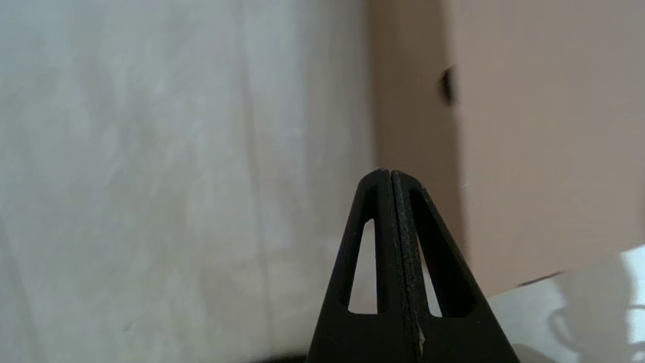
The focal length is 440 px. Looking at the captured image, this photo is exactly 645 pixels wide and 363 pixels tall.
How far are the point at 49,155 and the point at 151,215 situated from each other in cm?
9.0

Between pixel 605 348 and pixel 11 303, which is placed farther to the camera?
pixel 605 348

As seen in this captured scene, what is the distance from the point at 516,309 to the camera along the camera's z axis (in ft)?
1.717

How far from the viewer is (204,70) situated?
378mm

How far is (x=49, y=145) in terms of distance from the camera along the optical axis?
36.1 centimetres

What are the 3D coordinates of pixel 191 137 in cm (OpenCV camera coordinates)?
(-11.3, -3.7, 38.8)

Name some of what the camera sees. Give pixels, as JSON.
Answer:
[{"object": "shoebox", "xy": [592, 124]}]

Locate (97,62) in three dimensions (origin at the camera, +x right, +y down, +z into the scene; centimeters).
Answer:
(-17.6, -9.3, 35.8)

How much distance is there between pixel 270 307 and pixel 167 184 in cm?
15.8

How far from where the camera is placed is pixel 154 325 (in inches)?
16.12

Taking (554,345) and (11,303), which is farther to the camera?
(554,345)

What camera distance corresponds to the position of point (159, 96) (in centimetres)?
37.4

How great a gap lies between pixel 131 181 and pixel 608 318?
2.085ft

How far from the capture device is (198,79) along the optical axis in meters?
0.379

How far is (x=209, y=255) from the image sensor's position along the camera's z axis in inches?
16.23

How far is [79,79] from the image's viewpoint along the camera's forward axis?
357 mm

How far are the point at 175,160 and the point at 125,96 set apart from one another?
0.064 meters
